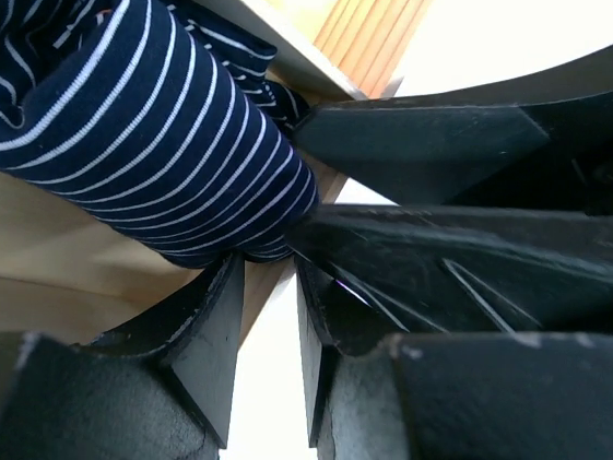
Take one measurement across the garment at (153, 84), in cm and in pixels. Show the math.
Physical span ≈ 5.9 cm
Endpoints: (87, 211), (195, 5)
Apparent span = sqrt((195 - 87)^2 + (211 - 5)^2) = 233 px
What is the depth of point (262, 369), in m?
0.247
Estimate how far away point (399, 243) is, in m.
0.093
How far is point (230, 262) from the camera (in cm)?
12.2
